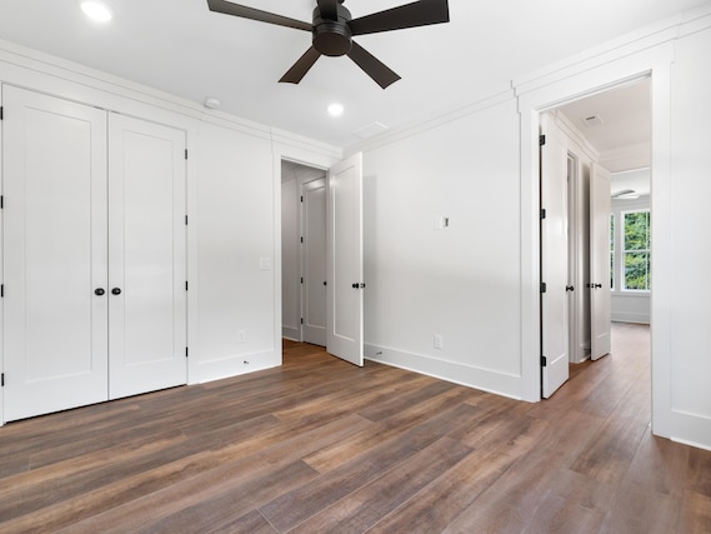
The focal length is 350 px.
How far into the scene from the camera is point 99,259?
2.94 metres

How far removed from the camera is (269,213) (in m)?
3.96

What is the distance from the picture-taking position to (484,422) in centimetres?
245

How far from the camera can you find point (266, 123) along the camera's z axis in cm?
387

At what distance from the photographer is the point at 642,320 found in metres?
7.07

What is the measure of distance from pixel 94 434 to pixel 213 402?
779 millimetres

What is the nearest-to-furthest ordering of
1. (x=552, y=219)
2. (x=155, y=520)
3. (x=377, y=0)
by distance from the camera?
(x=155, y=520), (x=377, y=0), (x=552, y=219)

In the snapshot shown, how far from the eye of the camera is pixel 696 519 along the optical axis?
145cm

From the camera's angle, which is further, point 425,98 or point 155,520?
point 425,98

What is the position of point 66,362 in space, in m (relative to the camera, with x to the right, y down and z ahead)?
(-2.23, 0.73, 2.81)

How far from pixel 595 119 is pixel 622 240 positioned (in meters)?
5.52

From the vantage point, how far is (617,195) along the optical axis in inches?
268

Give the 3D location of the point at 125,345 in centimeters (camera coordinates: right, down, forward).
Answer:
(-194, 67, 306)

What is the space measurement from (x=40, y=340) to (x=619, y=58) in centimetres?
463

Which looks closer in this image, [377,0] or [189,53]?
[377,0]

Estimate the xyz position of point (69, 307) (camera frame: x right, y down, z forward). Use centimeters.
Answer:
(-222, 31, 282)

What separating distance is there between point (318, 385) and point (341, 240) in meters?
1.73

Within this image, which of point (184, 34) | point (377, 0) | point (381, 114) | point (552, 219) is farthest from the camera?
point (381, 114)

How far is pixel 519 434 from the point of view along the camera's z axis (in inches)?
88.6

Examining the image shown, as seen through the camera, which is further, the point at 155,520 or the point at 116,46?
the point at 116,46

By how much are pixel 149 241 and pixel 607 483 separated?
12.0 feet

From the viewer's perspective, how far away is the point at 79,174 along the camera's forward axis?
287 cm

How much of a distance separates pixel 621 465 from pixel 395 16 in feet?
8.84
